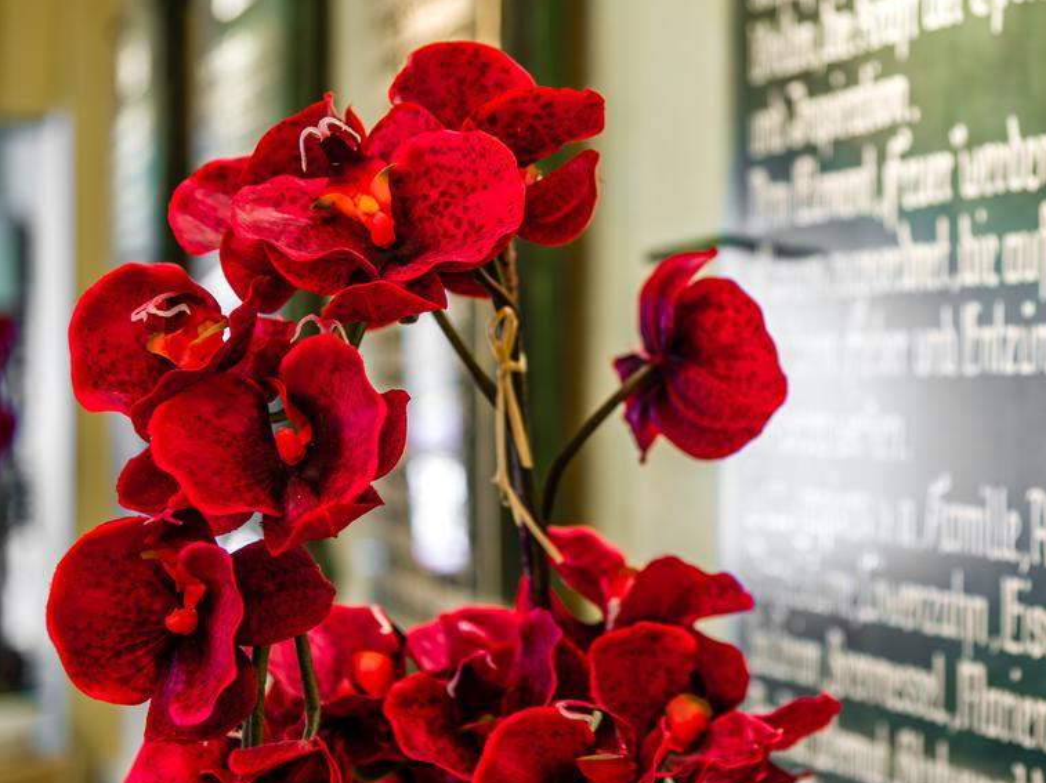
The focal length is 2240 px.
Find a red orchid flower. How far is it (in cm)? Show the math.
Position in the image: (388, 223)
Opposite edges: (238, 234), (524, 191)
Apparent size = sqrt((524 - 238)^2 + (234 - 191)^2) = 289 px
True size: about 8.6 cm
Depth = focal length * true size / apparent size = 2240 * 8.6 / 289 = 66.7 cm
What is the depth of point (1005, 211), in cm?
97.1
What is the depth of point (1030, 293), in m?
0.954
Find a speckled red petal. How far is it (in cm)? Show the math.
Position in the image: (206, 642)
Opposite edges: (188, 727), (220, 547)
Apparent size = sqrt((220 - 188)^2 + (727 - 547)^2) = 183 px
True size: about 5.2 cm
Depth = focal length * true size / apparent size = 2240 * 5.2 / 183 = 63.7 cm
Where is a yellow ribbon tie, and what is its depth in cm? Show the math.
Position in the image: (513, 421)
Opposite edges: (498, 311), (554, 561)
Apparent size = sqrt((554 - 498)^2 + (561 - 311)^2) = 256 px
True size: about 8.3 cm
Depth = focal length * true size / apparent size = 2240 * 8.3 / 256 = 72.6 cm
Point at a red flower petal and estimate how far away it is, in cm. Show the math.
Position in the image: (710, 370)
Opposite edges: (708, 459), (715, 278)
Apparent size = sqrt((715 - 708)^2 + (459 - 278)^2) = 181 px
True size: about 5.9 cm
Depth = focal length * true size / apparent size = 2240 * 5.9 / 181 = 73.0 cm
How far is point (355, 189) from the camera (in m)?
0.682
